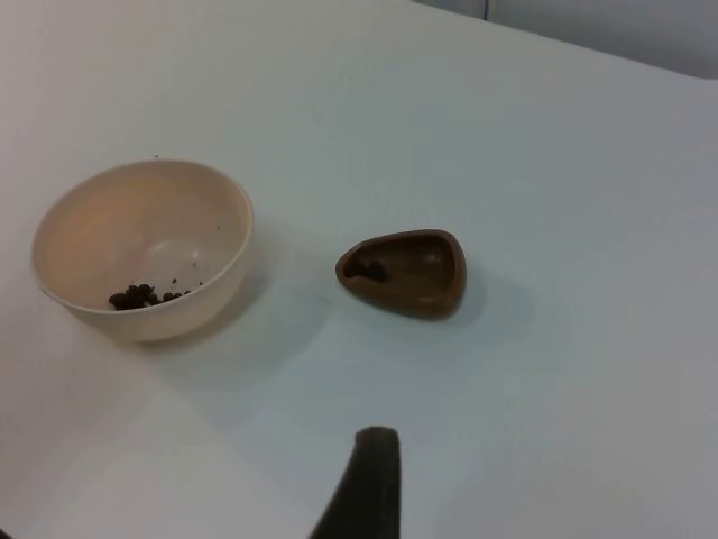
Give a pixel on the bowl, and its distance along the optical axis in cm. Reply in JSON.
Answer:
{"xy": [144, 246], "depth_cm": 52.7}

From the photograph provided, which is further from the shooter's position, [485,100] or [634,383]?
[485,100]

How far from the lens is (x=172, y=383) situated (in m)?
0.458

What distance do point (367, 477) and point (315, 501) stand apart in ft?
1.051

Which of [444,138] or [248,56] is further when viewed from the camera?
[248,56]

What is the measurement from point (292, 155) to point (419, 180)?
0.388ft

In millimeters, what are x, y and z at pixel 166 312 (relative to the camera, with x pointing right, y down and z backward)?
(-117, 14, -418)

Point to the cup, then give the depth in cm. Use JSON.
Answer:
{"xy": [403, 271], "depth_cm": 50.7}

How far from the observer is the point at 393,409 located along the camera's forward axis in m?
0.439

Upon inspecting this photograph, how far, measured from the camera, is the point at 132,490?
41.0cm

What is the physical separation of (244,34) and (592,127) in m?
0.387

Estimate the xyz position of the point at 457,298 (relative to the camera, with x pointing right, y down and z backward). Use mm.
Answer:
(68, 6, -469)

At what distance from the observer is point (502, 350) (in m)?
0.467

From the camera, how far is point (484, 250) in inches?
20.86

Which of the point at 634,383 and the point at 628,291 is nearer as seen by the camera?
the point at 634,383

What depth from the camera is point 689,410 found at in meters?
0.432

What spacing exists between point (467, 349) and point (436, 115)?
0.901ft

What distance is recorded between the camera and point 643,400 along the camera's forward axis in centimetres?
43.8

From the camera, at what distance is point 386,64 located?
0.709m
